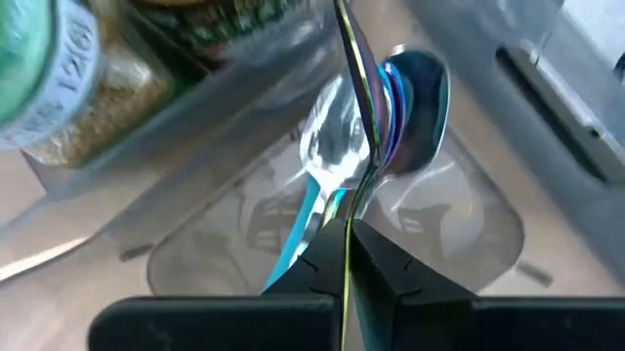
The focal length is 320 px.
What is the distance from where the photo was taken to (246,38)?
3.65 inches

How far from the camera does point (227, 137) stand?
16.8 centimetres

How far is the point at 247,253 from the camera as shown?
167 mm

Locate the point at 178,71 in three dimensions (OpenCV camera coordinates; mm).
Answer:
(-40, -31, 92)

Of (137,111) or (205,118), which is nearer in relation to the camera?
(137,111)

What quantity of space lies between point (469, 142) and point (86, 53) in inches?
6.05

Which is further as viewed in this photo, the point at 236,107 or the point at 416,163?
the point at 236,107

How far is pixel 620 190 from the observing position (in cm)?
14.7

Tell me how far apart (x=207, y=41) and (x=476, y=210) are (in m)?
0.14

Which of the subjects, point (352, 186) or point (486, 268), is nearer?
point (352, 186)

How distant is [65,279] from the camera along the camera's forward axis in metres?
0.18

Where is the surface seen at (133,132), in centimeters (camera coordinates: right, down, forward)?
(-5.2, -1.3, 9.0)

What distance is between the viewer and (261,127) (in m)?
0.17

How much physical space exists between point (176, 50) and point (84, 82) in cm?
3.1

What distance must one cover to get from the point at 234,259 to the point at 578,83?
0.629 feet

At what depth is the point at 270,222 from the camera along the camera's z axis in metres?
0.17

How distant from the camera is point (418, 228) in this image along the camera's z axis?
15.8cm
